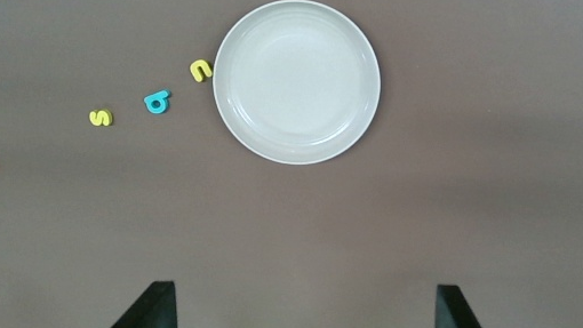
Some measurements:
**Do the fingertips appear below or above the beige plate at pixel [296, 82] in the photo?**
below

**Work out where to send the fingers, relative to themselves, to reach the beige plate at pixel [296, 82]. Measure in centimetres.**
left by 3.8 cm / up by 7.7 cm / forward by 39.5 cm

